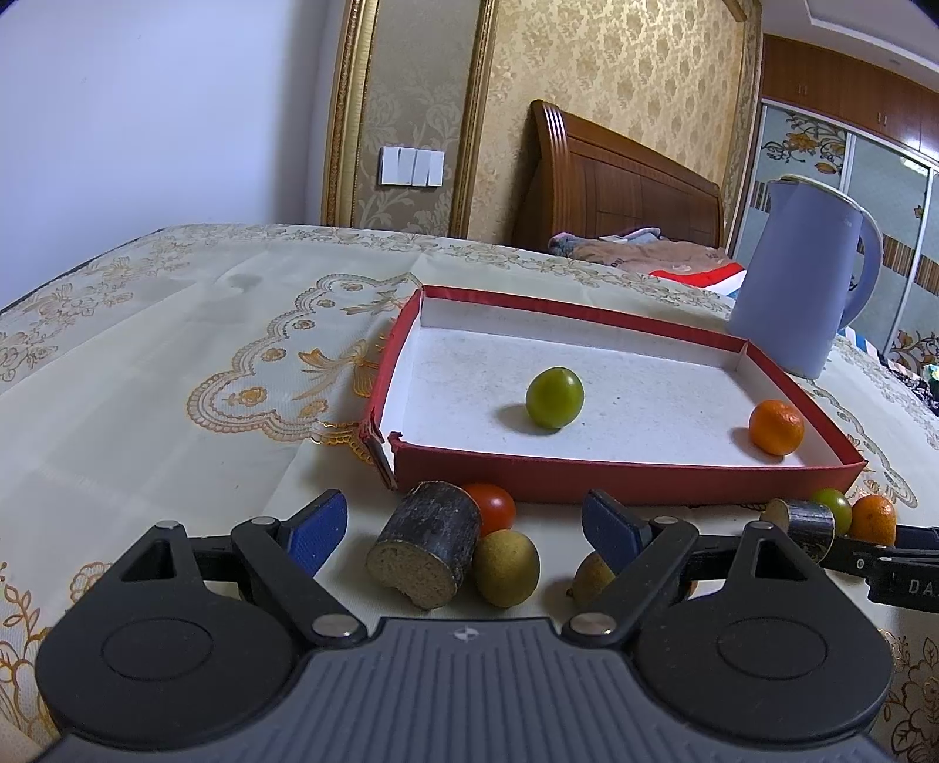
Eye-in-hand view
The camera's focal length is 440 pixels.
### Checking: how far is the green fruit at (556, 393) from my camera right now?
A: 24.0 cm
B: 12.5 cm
A: 24.0 cm

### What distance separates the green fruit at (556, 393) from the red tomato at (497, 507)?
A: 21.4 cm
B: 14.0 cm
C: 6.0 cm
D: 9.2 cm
D: 9.2 cm

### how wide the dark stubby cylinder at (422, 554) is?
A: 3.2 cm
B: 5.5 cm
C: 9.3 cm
A: 3.2 cm

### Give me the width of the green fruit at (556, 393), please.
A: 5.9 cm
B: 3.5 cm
B: 3.5 cm

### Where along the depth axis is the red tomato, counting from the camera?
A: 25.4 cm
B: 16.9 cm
B: 16.9 cm

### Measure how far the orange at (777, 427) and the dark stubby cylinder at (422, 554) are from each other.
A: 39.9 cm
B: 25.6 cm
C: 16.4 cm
B: 25.6 cm

